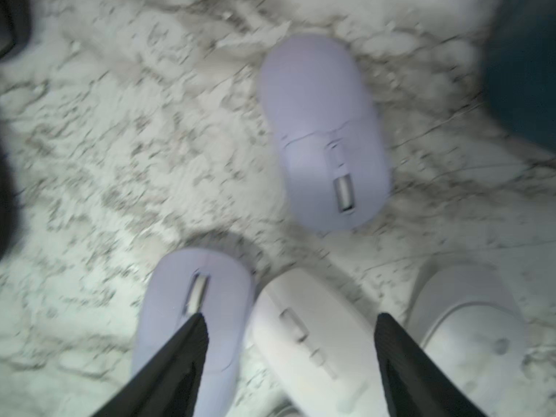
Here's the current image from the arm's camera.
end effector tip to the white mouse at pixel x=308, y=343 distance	2 in
